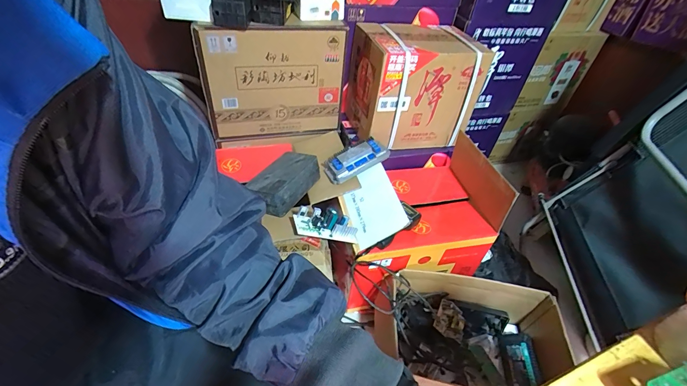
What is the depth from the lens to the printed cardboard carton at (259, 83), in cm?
91.2
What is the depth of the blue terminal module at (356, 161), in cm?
88.6
